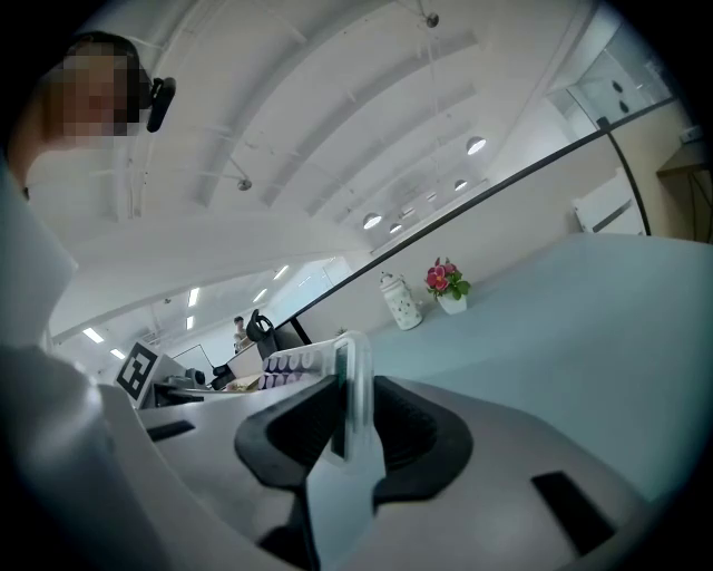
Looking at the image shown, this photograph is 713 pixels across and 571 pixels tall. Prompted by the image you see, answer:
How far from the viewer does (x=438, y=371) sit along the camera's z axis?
0.264 metres

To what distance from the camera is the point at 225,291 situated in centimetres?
403.6

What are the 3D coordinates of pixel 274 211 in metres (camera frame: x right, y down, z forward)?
(-1.884, -1.851, 3.444)

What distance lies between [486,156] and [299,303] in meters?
7.725

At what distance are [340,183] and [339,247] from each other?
6.129 feet

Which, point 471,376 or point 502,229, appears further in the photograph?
point 502,229

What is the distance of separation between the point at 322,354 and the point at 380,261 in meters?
0.556

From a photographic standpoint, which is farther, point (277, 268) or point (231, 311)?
point (231, 311)

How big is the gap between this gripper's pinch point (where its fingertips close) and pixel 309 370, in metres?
0.034

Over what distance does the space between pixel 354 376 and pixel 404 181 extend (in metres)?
5.728

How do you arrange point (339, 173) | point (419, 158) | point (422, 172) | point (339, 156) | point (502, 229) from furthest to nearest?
1. point (422, 172)
2. point (419, 158)
3. point (339, 173)
4. point (339, 156)
5. point (502, 229)

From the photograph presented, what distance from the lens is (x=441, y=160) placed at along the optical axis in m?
3.957

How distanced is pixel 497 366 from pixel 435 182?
21.064 feet

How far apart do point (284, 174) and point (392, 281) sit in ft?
11.759

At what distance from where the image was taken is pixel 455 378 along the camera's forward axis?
226 mm

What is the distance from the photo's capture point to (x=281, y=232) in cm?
343.4

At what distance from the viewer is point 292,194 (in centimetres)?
337.4

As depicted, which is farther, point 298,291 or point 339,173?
point 298,291

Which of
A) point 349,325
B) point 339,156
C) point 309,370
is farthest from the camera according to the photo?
point 339,156

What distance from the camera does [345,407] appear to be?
96 mm

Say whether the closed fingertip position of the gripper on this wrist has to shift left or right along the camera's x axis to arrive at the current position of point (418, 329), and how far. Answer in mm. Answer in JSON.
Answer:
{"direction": "right", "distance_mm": 190}

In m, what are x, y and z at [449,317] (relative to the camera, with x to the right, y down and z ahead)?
(0.254, 0.071, 0.417)

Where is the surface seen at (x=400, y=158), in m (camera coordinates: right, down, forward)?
(1.170, -3.473, 3.650)

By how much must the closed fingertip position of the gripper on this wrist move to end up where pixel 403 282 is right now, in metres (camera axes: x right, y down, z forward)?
(0.155, -0.079, 0.399)

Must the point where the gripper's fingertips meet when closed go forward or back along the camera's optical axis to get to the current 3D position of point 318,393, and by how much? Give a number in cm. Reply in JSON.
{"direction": "back", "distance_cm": 2.5}

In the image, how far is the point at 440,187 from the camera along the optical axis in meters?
4.741

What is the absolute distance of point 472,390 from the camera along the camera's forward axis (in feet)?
0.602
